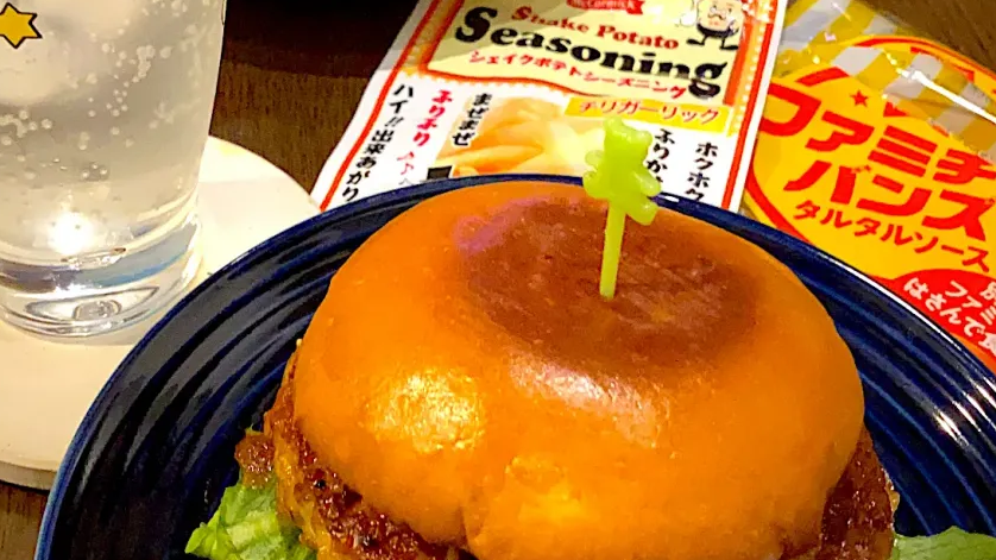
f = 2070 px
In this image, the depth of the spot at pixel 5,447 is roughly 39.0 cm.
The spot at pixel 968,404 has a depth from the camera of 39.4 cm.
The photo places the seasoning packet seen at 571,75 at a depth of 49.8 cm.
Looking through the camera, the hamburger seen at 577,510 is about 32.9 cm away.
